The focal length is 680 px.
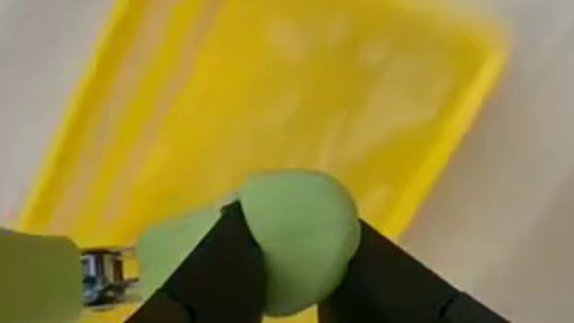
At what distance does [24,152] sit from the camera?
30.3 centimetres

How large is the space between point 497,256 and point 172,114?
0.129 meters

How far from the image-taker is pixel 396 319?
0.235 ft

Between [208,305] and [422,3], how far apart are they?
148 millimetres

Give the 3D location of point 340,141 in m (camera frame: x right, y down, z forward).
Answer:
(0.019, -0.007, 0.249)

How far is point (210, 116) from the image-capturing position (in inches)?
10.35

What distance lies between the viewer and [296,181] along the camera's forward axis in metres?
0.094

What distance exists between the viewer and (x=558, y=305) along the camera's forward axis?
232mm

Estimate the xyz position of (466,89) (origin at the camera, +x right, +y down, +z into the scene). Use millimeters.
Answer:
(55, -23, 218)

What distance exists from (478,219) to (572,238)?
0.029 m

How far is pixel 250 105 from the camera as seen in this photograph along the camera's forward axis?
0.847 feet

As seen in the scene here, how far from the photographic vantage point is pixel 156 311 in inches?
2.73

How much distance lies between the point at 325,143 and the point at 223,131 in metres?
0.041

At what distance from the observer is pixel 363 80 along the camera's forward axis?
0.244 metres

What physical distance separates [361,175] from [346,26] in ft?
0.175

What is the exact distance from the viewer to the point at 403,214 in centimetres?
23.2

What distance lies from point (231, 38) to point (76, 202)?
0.316ft

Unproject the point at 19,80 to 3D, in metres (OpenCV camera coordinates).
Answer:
(-0.124, -0.037, 0.301)
